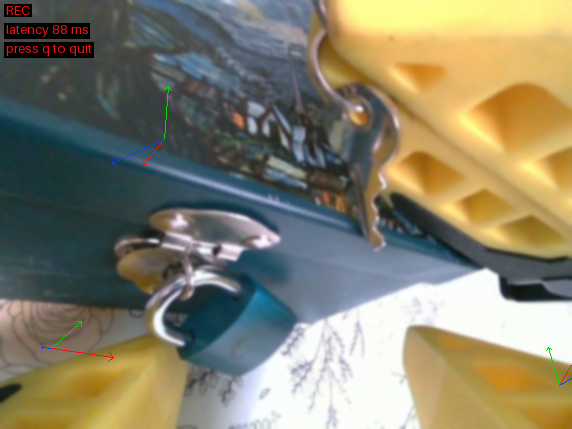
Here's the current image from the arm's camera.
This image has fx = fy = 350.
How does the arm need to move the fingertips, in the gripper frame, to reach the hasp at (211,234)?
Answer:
left 0.015 metres, up 0.043 metres and back 0.017 metres
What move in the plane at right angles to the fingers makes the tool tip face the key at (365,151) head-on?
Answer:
right 0.011 metres and up 0.056 metres
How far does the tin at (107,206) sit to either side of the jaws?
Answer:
left 0.029 metres
